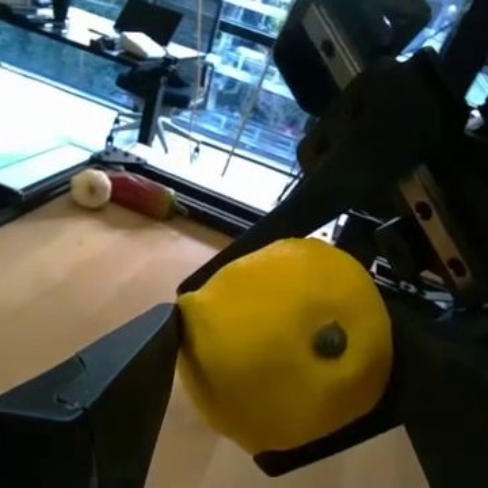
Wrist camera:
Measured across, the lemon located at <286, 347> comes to 4.9 cm.
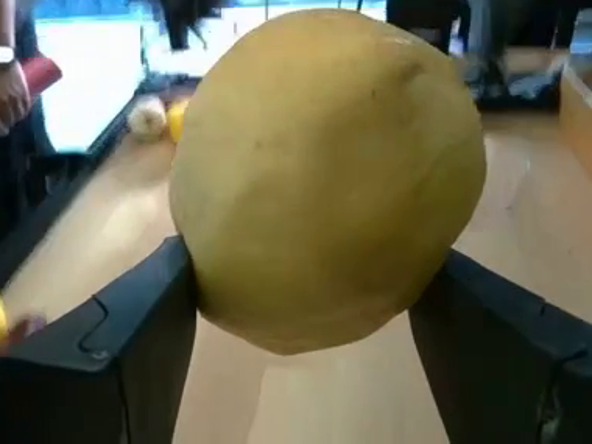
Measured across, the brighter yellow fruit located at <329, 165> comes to 5.0 cm.
